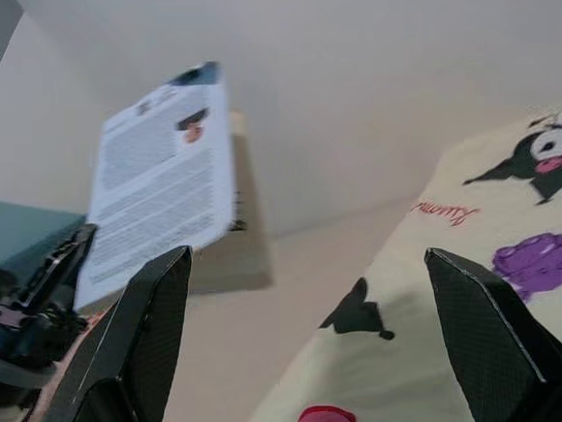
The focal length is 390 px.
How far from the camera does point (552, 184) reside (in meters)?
0.605

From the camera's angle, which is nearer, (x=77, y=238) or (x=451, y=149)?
(x=77, y=238)

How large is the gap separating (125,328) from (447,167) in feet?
2.954

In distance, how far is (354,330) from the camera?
1.808 ft

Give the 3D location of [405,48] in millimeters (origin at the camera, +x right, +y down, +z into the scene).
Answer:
(257, -337, 813)

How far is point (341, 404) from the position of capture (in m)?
0.435

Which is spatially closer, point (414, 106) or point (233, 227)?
point (233, 227)

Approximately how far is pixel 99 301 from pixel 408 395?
11.99 inches

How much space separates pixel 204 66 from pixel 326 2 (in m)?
0.576

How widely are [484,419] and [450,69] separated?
2.755 ft

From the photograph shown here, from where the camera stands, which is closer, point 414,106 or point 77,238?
point 77,238

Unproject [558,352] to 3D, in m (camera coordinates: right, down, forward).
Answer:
(0.049, 0.025, 0.070)

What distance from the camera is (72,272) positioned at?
0.298 metres

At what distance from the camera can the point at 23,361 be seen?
0.278m

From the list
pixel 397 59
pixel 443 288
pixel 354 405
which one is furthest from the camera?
pixel 397 59

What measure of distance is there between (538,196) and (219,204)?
552 mm

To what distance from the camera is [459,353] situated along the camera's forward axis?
94 mm

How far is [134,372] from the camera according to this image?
69 mm

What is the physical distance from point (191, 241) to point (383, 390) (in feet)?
0.933

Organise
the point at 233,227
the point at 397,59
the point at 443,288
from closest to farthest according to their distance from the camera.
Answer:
the point at 443,288, the point at 233,227, the point at 397,59

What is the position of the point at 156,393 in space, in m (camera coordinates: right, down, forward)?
(-0.025, 0.036, 0.078)

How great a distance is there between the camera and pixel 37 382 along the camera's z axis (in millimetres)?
285

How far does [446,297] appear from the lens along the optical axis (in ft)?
0.339
